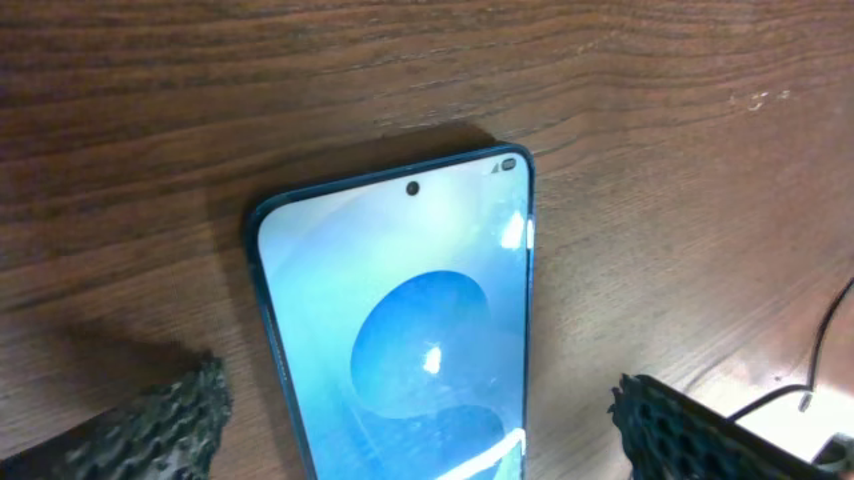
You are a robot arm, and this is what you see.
Input: How deep is the phone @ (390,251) relative to the fingertips, in the gripper's pointing direction? Answer in centimeters. A rough figure will do. Just the number.
Output: 2
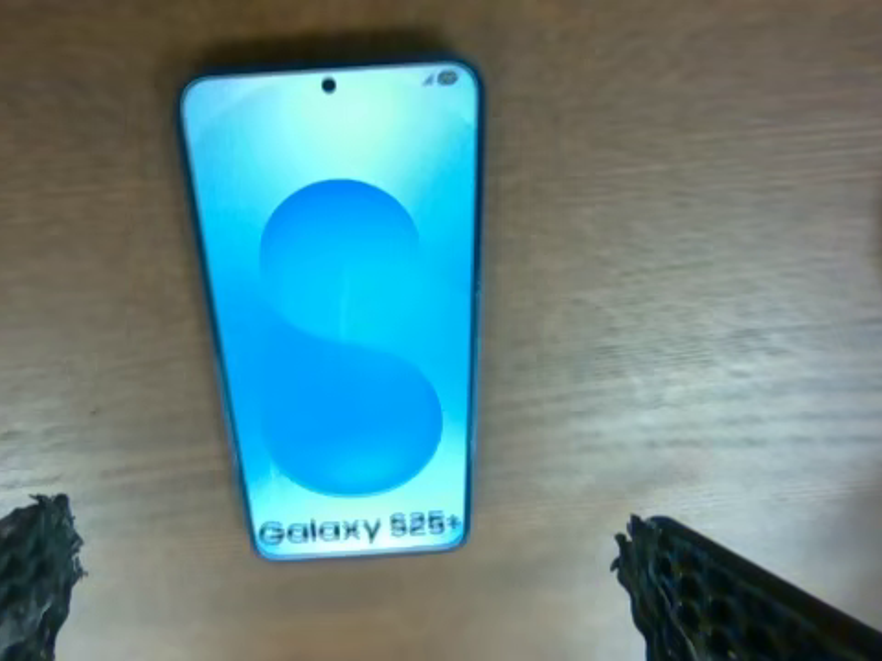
Input: How deep is the phone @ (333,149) relative to the fingertips, in the gripper's pointing direction? Answer in centimeters. A rough figure will do. Just the number.
Output: 9
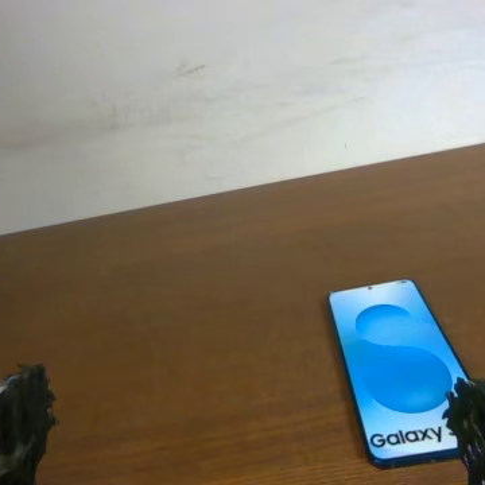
Input: How deep is the phone relative to the fingertips, in the gripper's pointing direction? Answer in centimeters. A rough figure will do. Just the number.
Output: 16
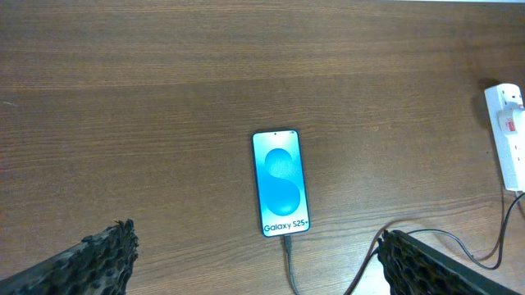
Input: How deep is the phone relative to the fingertips, in the gripper's pointing direction? Answer in centimeters. A rough figure will do. Just the number.
Output: 28
